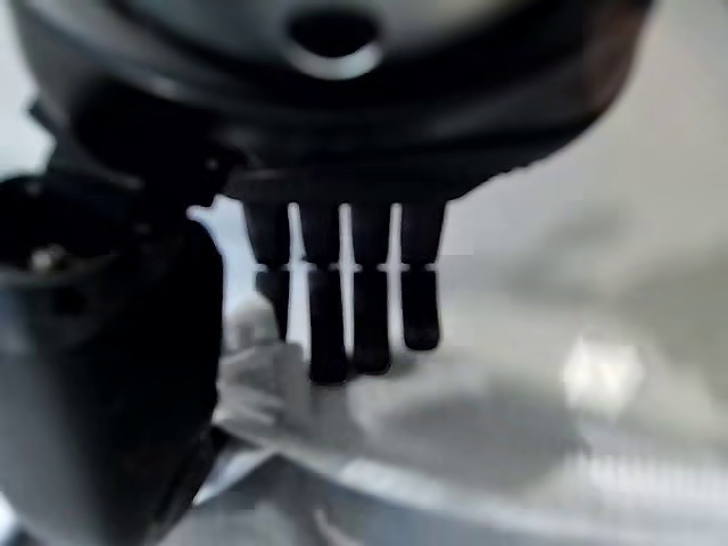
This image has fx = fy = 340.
How far back from the lens is the spot at <378, 151>? Answer in a sentence.
From the viewpoint of this photo, the spot at <378, 151> is 0.064m away.

How far back from the lens is the spot at <375, 193>? Answer in a sentence.
From the viewpoint of this photo, the spot at <375, 193> is 0.077m away.

How far back from the lens is the spot at <309, 397>? Answer in a sentence.
From the viewpoint of this photo, the spot at <309, 397> is 0.147m away.

How far back from the lens is the spot at <587, 520>? Answer in a sentence.
From the viewpoint of this photo, the spot at <587, 520> is 0.129m away.

How far back from the lens is the spot at <458, 473>? Answer in a sentence.
From the viewpoint of this photo, the spot at <458, 473> is 0.129m away.

How far back from the lens is the spot at <470, 469>? Answer in a sentence.
From the viewpoint of this photo, the spot at <470, 469> is 0.131m away.

